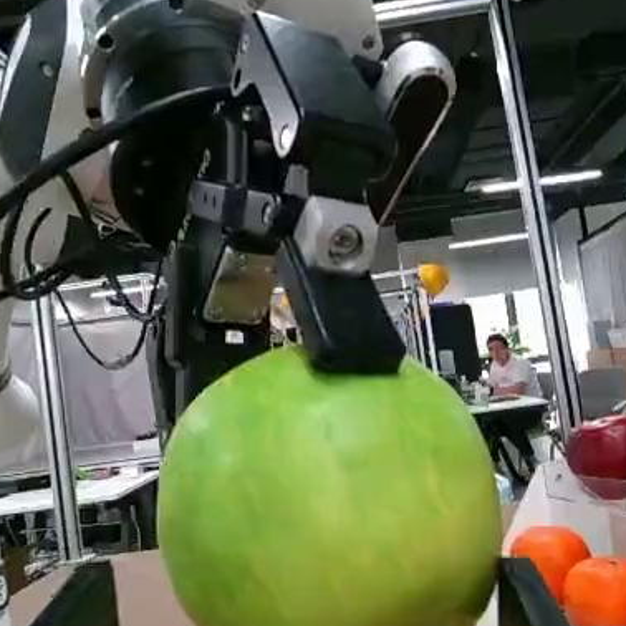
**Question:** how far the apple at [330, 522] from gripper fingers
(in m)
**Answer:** approximately 0.041 m

